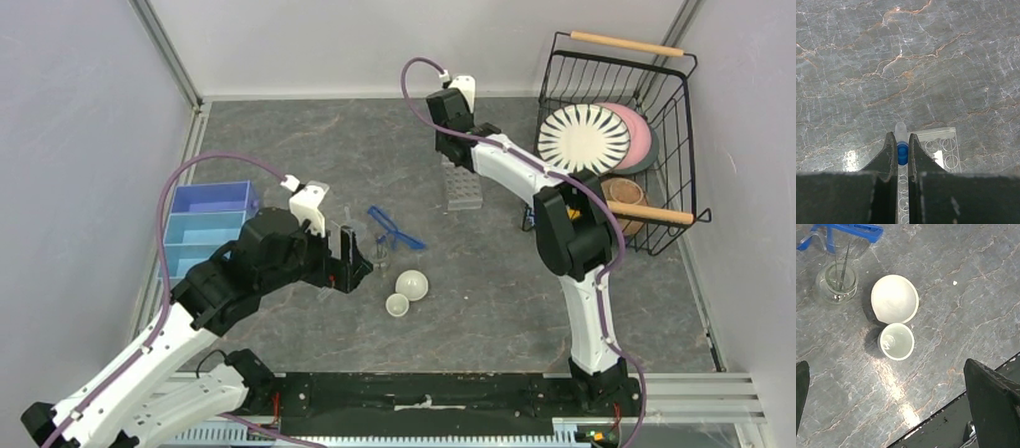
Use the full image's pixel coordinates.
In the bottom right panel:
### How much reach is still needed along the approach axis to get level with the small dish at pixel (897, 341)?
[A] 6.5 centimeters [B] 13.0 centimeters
B

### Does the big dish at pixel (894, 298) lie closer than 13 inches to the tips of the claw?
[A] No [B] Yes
B

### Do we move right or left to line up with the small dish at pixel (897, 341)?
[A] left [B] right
B

